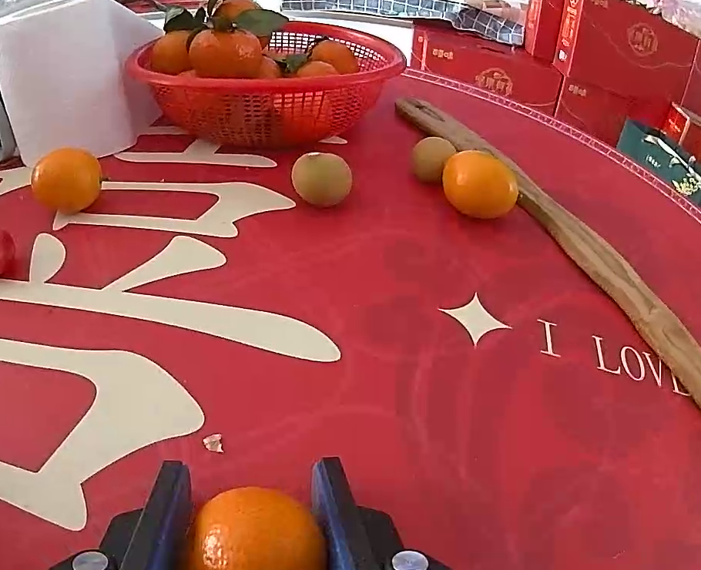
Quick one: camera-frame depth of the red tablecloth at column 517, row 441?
142 millimetres
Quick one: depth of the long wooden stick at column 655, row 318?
186 millimetres
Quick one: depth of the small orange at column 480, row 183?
215 millimetres
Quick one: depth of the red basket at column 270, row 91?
214 millimetres
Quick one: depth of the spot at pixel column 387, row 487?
126 millimetres
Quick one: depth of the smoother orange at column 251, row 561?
77 millimetres
